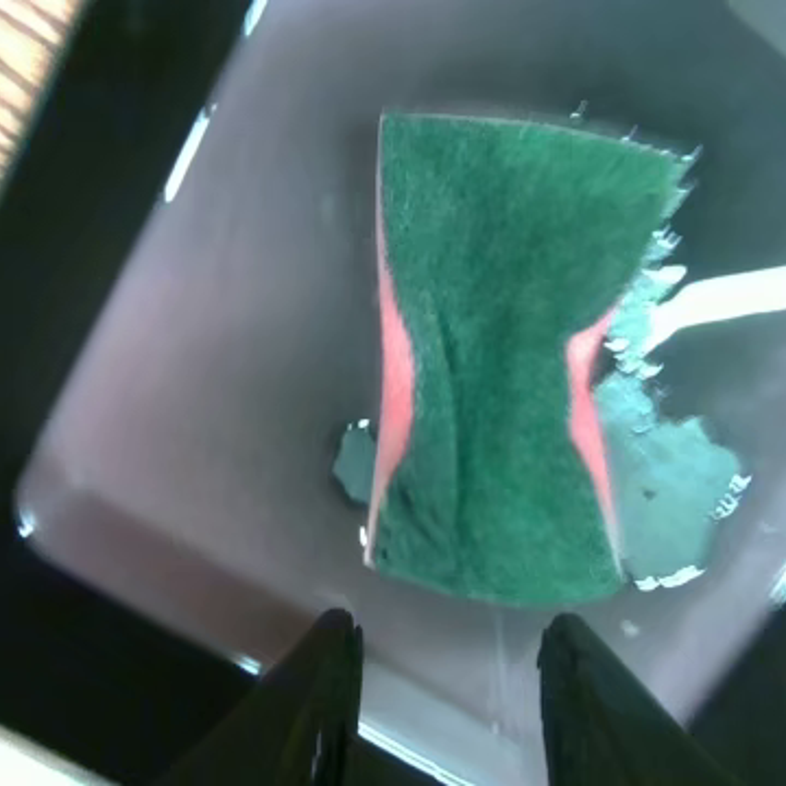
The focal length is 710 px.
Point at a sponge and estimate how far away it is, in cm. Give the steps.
Position in the image: (525, 206)
Opposite edges: (464, 594), (536, 124)
Size in the image = sqrt((536 - 464)^2 + (594 - 124)^2) = 475 px
Actual size ≈ 8.8 cm
Depth = focal length * actual size / size in the image = 710 * 8.8 / 475 = 13.2 cm
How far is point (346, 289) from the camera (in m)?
0.157
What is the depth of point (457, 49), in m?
0.147
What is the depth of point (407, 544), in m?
0.139
